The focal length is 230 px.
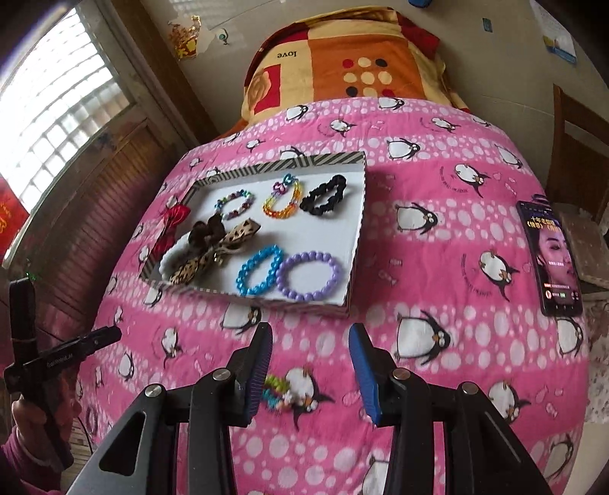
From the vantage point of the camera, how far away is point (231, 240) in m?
0.292

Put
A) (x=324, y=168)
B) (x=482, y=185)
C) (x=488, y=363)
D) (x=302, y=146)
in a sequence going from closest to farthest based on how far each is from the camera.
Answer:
(x=488, y=363)
(x=482, y=185)
(x=324, y=168)
(x=302, y=146)

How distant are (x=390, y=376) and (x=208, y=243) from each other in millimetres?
292

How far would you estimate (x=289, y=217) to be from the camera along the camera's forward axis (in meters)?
0.313

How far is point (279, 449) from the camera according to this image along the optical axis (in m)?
0.168

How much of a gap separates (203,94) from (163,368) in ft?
2.992

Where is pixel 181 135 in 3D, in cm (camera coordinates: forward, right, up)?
(68.3, -47.0, 50.6)

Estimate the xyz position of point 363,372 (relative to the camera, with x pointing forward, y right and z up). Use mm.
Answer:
(86, 23, -41)

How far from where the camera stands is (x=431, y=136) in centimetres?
29.6

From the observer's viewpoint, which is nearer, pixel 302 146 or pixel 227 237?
pixel 227 237

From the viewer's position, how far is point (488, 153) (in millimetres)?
246

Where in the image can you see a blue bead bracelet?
(261, 270)

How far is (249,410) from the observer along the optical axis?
0.223ft

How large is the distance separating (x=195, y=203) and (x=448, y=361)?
1.541 ft

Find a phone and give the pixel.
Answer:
(551, 255)

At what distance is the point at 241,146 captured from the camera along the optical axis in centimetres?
46.6

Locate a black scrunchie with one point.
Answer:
[324, 196]

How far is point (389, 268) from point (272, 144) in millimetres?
346

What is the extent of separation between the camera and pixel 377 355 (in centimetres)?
9.1

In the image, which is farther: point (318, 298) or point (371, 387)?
point (318, 298)

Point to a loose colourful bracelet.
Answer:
(277, 392)
